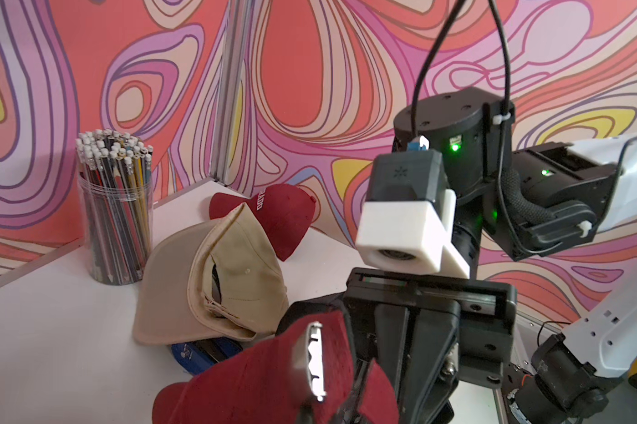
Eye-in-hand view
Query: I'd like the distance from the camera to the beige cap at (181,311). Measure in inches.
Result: 15.8
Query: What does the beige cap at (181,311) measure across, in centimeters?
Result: 21.2
